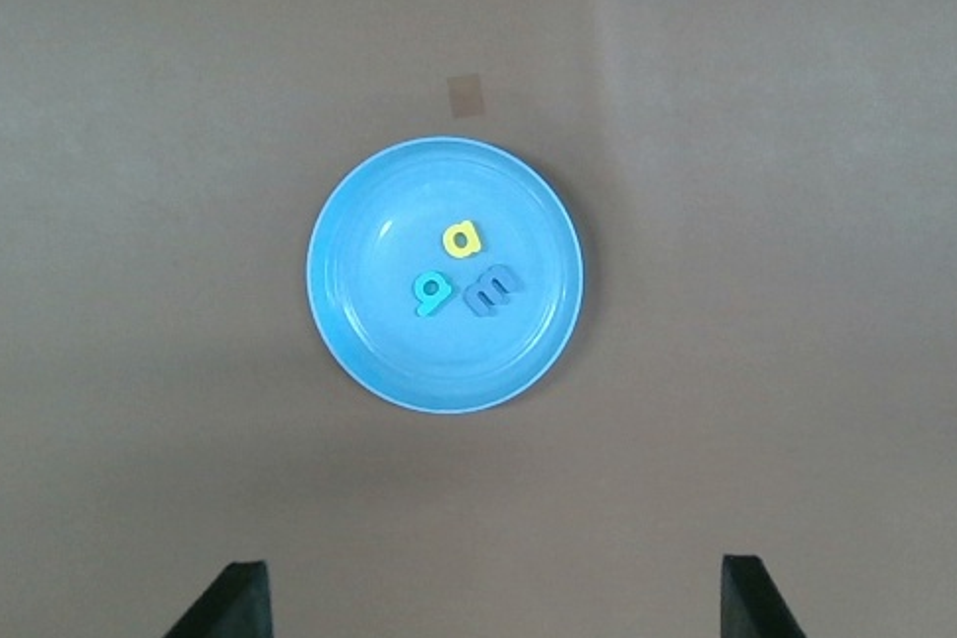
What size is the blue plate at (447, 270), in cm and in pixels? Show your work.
True size ≈ 19.8 cm
Edge pixels: (445, 138), (445, 412)
Apparent size = 412 - 138 = 274 px
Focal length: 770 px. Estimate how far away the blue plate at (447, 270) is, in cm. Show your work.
Distance from the camera = focal length · true size / apparent size = 770 · 19.8 / 274 = 55.6 cm
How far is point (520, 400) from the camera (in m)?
0.576
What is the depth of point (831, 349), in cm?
56.5
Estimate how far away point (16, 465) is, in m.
0.595
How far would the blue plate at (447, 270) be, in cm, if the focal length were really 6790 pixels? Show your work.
Distance from the camera = focal length · true size / apparent size = 6790 · 19.8 / 274 = 490.7 cm
